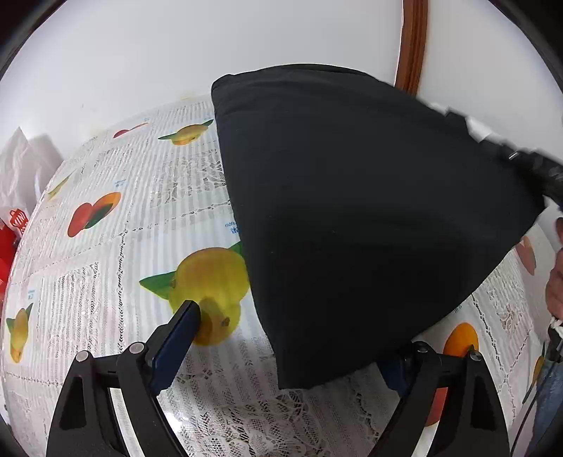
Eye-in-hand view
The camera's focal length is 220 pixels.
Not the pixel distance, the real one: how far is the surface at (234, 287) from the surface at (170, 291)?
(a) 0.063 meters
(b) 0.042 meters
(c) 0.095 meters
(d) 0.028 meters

(b) 0.042 meters

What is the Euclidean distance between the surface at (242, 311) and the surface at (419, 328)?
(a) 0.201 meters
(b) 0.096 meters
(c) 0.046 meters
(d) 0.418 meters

(b) 0.096 meters

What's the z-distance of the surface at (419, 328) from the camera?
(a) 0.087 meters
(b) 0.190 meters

(a) 0.087 meters

